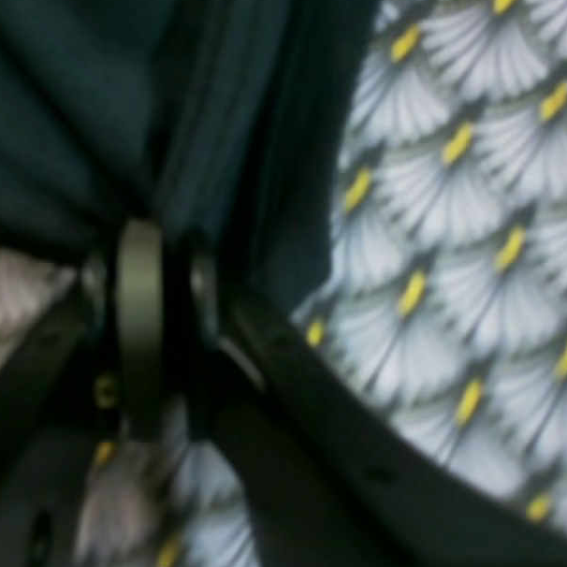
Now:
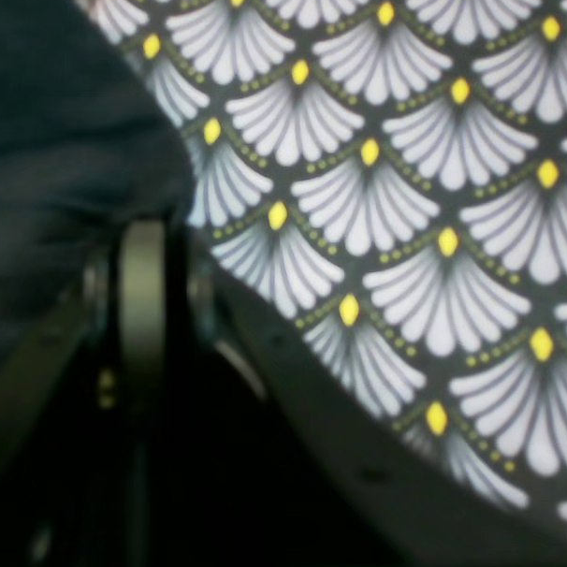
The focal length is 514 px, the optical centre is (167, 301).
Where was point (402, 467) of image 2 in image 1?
on the gripper
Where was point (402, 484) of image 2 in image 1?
on the gripper
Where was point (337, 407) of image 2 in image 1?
on the gripper
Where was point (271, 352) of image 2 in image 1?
on the gripper
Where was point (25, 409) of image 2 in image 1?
on the gripper
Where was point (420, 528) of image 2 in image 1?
on the gripper
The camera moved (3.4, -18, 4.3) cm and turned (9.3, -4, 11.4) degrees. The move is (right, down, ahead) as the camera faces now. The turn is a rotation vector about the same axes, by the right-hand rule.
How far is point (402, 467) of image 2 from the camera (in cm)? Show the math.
In image 1: it moves with the camera, so can't triangulate
Depth: about 5.9 cm
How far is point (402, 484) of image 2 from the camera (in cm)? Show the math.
In image 1: it moves with the camera, so can't triangulate
Depth: about 5.7 cm
